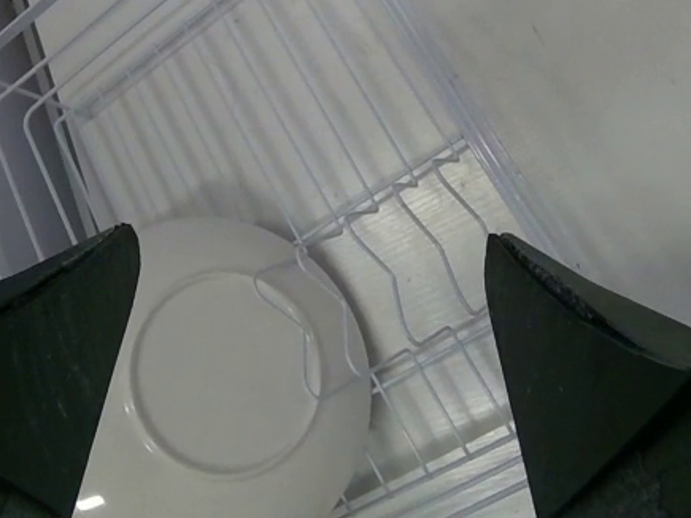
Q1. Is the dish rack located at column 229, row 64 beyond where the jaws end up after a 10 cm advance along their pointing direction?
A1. Yes.

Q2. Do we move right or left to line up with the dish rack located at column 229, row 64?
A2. left

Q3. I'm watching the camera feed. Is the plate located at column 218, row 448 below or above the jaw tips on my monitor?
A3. In the camera image, the plate located at column 218, row 448 is below the jaw tips.

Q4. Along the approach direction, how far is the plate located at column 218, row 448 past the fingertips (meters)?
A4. 0.006 m more.

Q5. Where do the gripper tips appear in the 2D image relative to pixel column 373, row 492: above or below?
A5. The gripper tips appear above pixel column 373, row 492 in the 2D image.

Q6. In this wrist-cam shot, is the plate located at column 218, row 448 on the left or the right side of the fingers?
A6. Left, no doubt.

